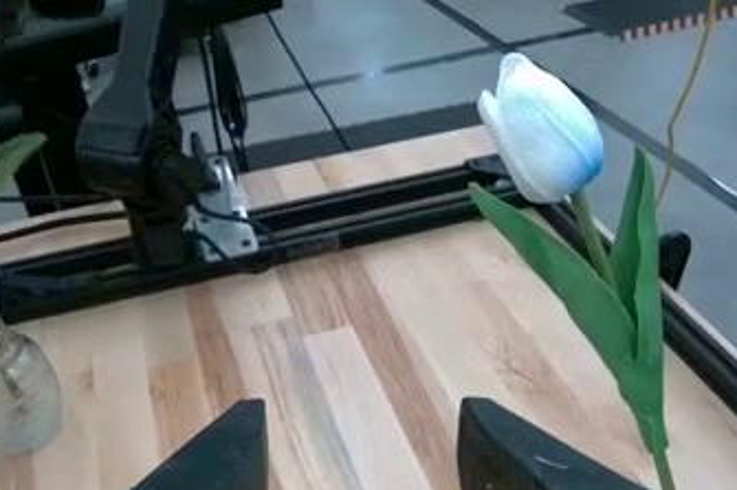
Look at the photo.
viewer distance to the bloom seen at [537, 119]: 22.0 centimeters
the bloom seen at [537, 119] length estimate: 4.9 centimeters
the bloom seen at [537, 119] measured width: 2.9 centimeters
